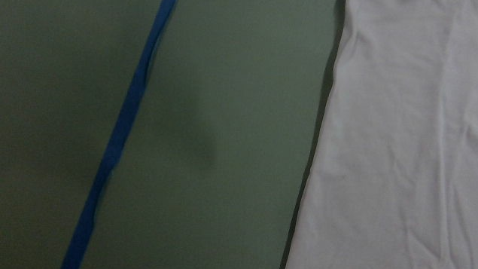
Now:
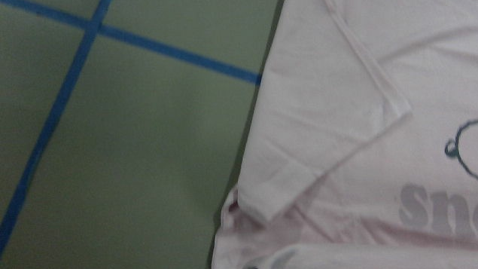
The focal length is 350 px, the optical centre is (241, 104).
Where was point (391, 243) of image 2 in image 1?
out of view
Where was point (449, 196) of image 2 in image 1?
out of view
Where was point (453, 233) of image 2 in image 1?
out of view
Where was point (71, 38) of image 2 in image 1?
out of view
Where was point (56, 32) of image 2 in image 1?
out of view
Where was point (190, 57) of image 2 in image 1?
out of view
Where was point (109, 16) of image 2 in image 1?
out of view
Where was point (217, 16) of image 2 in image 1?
out of view
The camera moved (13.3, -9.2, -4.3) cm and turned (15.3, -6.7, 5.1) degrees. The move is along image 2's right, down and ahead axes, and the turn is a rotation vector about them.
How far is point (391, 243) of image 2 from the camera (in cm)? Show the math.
In image 1: out of view, so can't triangulate
Depth by eye ≈ 31.2 cm
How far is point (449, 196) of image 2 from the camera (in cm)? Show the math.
In image 1: out of view, so can't triangulate
Depth by eye ≈ 33.8 cm
